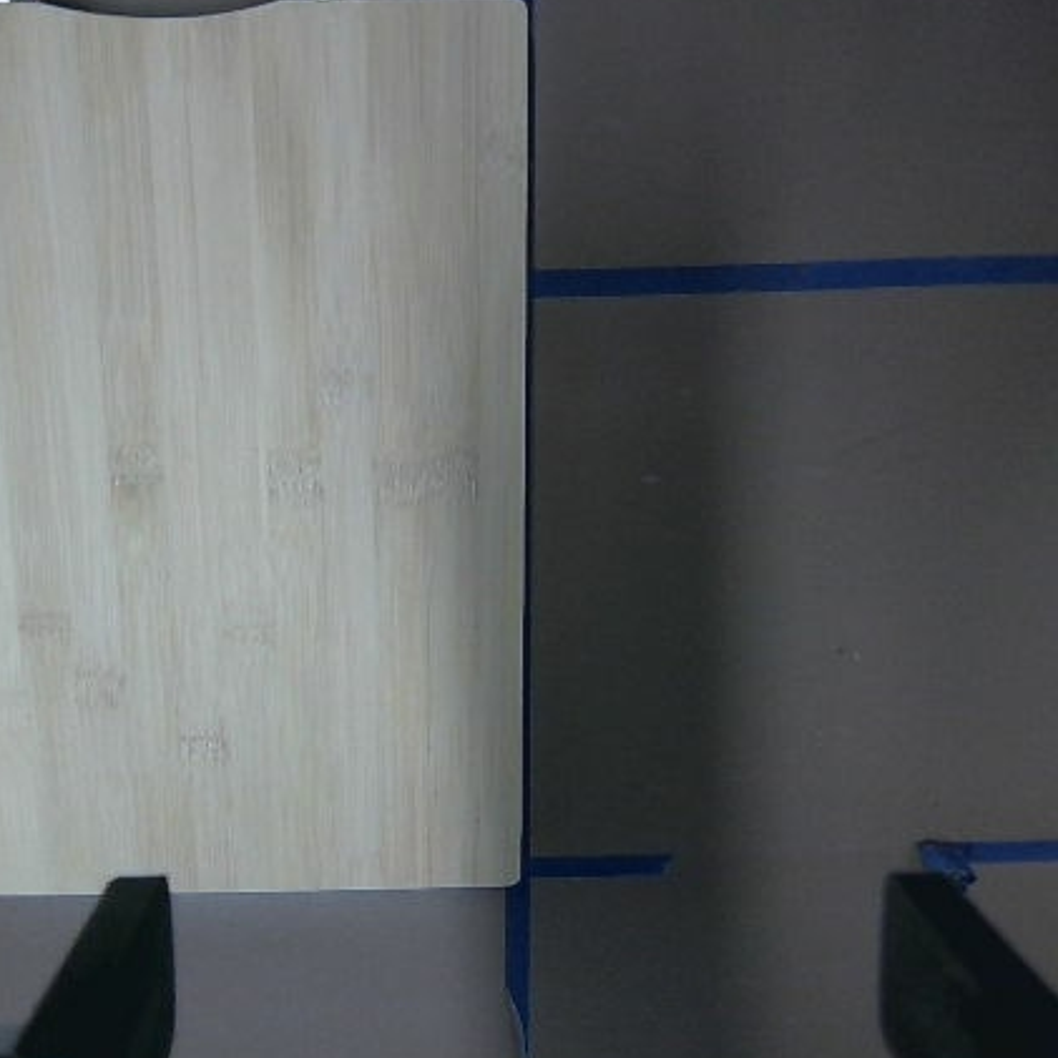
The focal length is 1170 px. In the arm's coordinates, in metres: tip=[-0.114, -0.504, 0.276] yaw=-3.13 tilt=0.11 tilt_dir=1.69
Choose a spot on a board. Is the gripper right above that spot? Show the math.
Board: at (177, 277)
Spot straight below the gripper: (455, 482)
Gap right in the picture: about -0.094 m
Gap up in the picture: about 0.076 m
Picture right, in the arm's axes = (cos(yaw), sin(yaw)) = (cos(-3.13), sin(-3.13)) = (-1.000, -0.012)
Picture up, in the arm's axes = (-sin(yaw), cos(yaw)) = (0.012, -1.000)
Move = gap right * picture right + gap up * picture up = -0.094 * (-1.000, -0.012) + 0.076 * (0.012, -1.000) = (0.095, -0.075) m
New position = tip + move = (-0.114, -0.504) + (0.095, -0.075) = (-0.019, -0.579) m
Length of the move = sqrt(0.095^2 + (-0.075)^2) = 0.121 m
Lined up (within 0.02 m)? 0.121 >= 0.02, so no
